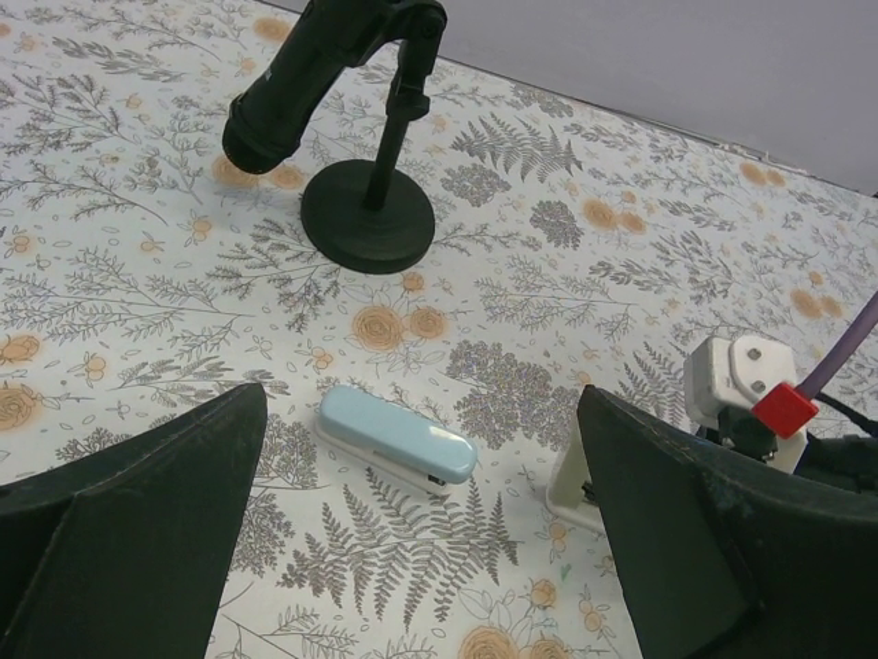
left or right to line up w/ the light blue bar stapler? I'd say left.
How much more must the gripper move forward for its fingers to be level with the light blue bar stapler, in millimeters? Close to 81 millimeters.
